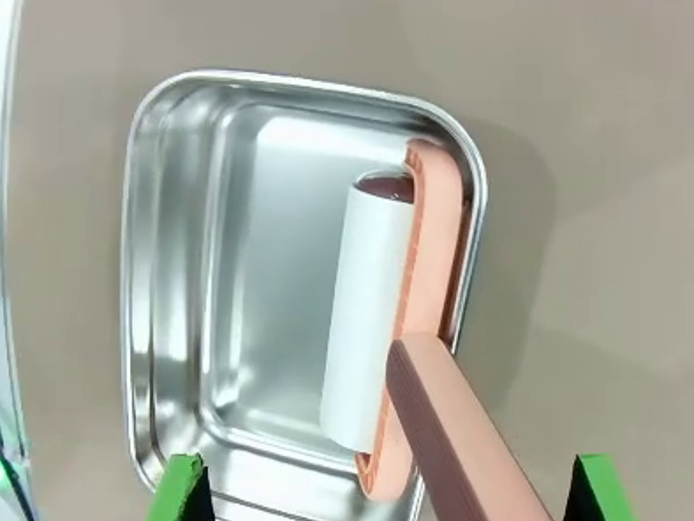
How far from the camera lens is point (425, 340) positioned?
0.20m

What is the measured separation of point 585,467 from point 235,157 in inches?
7.77

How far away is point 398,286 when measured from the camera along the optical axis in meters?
0.22

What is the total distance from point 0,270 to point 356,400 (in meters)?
0.43

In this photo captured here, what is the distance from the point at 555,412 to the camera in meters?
0.26

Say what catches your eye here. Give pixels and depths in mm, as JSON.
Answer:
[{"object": "white roll", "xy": [365, 300], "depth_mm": 224}]

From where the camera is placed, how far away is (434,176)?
197mm

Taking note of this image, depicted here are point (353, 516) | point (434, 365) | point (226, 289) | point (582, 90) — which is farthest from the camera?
point (226, 289)

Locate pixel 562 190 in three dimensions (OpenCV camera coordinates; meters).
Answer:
(0.084, -0.028, 0.240)

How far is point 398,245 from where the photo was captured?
214mm

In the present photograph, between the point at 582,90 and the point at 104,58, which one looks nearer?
the point at 582,90

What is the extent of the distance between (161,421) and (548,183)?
0.641ft

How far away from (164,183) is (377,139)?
8.7 centimetres

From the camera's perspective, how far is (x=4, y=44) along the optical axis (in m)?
0.46

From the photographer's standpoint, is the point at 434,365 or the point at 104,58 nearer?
the point at 434,365

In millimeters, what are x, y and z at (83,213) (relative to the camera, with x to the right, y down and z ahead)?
(-132, -25, 302)

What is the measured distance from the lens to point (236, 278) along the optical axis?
0.29 m

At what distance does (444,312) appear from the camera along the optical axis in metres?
0.21
